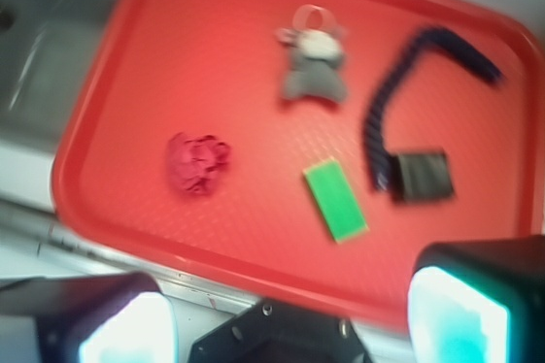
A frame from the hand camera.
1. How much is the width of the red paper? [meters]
About 0.050 meters
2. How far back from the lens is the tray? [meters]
About 0.289 meters
